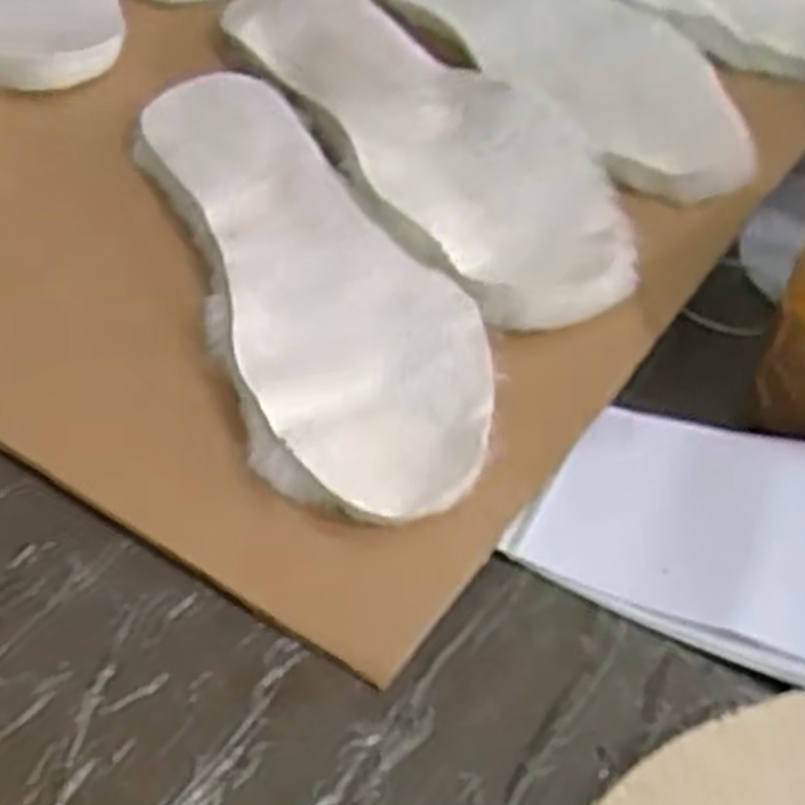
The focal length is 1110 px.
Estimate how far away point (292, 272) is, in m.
0.46
